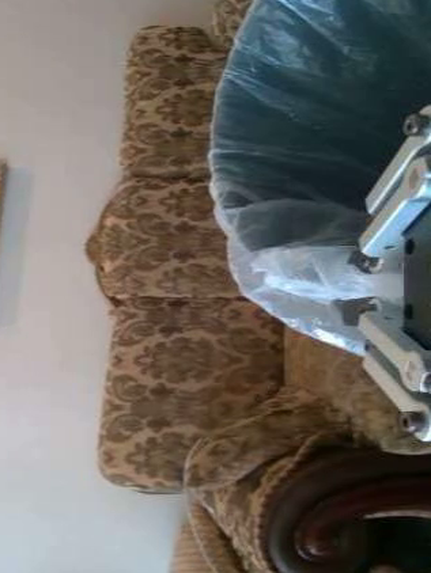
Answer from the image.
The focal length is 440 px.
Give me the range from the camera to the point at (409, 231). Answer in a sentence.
The point at (409, 231) appears at a camera distance of 17.2 centimetres.
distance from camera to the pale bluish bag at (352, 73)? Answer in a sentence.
Judging by eye, the pale bluish bag at (352, 73) is 27.5 centimetres from the camera.
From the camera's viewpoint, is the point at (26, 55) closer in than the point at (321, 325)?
No.
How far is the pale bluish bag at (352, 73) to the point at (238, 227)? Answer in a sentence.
The estimated distance from the point at (238, 227) to the pale bluish bag at (352, 73) is 10.8 centimetres.
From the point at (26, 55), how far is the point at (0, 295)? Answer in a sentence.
The point at (26, 55) and the point at (0, 295) sit about 127.3 centimetres from each other.
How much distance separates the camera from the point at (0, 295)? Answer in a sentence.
The camera is separated from the point at (0, 295) by 202.3 centimetres.
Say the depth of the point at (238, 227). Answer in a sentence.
The image puts the point at (238, 227) at a depth of 26.2 centimetres.
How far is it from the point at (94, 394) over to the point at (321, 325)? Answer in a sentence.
From the point at (94, 394) to the point at (321, 325) it is 183.1 centimetres.
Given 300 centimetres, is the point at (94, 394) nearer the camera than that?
Yes.
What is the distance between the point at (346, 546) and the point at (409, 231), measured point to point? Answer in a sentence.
The vector from the point at (346, 546) to the point at (409, 231) has a length of 112.9 centimetres.
